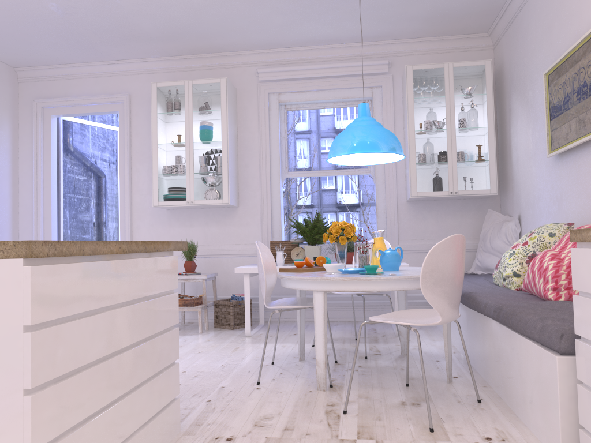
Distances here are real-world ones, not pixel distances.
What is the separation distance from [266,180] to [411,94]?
1743mm

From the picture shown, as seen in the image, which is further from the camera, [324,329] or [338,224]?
[338,224]

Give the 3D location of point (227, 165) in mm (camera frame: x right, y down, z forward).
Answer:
(-696, -567, 5212)

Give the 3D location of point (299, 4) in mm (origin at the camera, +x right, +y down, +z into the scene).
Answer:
(38, -1919, 4532)

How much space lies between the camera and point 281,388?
9.51 feet

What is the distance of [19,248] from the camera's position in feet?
4.20

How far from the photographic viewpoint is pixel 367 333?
4.59 m

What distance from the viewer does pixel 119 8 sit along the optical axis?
451 centimetres

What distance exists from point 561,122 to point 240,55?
11.2ft

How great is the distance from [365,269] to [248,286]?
68.2 inches

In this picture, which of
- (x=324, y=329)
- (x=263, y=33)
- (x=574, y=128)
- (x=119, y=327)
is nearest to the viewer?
(x=119, y=327)

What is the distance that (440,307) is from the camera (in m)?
2.33

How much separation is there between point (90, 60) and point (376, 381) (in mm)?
4764

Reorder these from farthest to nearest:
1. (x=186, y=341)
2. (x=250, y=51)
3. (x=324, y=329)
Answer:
(x=250, y=51) → (x=186, y=341) → (x=324, y=329)

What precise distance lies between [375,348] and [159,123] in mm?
3173

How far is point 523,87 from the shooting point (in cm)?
441

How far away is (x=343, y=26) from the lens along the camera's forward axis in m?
5.02

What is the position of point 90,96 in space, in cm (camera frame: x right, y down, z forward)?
(-233, -142, 581)

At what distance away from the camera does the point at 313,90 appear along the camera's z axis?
5.55m

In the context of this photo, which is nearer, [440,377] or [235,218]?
[440,377]

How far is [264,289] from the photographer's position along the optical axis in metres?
3.12

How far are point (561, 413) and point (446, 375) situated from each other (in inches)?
50.5

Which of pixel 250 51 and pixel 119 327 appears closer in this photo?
pixel 119 327
